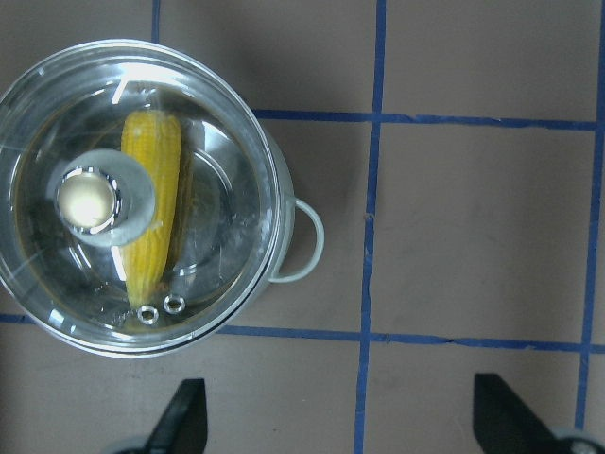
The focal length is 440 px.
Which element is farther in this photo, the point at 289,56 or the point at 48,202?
the point at 289,56

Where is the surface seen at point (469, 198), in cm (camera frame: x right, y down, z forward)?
(18.1, -3.3, 47.8)

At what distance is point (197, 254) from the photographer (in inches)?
15.39

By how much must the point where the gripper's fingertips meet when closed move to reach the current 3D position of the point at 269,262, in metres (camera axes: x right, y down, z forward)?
(-0.040, -0.030, 0.206)

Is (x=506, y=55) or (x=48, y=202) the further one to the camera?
(x=506, y=55)

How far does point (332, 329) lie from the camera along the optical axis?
48.2cm

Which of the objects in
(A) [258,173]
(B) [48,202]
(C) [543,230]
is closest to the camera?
(A) [258,173]

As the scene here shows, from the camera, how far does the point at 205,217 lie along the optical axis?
395 millimetres

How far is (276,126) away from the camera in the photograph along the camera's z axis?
485mm

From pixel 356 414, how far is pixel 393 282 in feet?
0.49

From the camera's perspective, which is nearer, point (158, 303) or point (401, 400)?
point (158, 303)

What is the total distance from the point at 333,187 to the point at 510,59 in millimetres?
239

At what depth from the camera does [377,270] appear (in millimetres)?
482

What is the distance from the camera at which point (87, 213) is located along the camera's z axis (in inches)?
11.90

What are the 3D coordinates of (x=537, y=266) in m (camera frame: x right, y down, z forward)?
(0.253, 0.041, 0.475)

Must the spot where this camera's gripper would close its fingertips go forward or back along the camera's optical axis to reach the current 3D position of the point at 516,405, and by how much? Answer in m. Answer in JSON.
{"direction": "back", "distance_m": 0.038}

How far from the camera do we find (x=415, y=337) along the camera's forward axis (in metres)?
0.48

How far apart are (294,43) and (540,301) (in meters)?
0.39

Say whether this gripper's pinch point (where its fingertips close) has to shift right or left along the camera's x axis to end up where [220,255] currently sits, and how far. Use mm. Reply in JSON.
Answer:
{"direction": "left", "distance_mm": 85}

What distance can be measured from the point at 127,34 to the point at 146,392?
397 millimetres

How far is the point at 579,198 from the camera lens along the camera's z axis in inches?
18.65

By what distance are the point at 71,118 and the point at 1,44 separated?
20.4cm

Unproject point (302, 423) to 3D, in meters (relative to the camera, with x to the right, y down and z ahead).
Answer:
(-0.001, 0.214, 0.482)

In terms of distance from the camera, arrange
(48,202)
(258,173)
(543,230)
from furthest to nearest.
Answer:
(543,230), (48,202), (258,173)

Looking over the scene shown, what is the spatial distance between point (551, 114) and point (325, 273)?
0.30m

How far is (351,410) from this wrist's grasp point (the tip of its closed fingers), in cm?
35.2

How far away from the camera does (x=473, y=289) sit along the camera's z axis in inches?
18.81
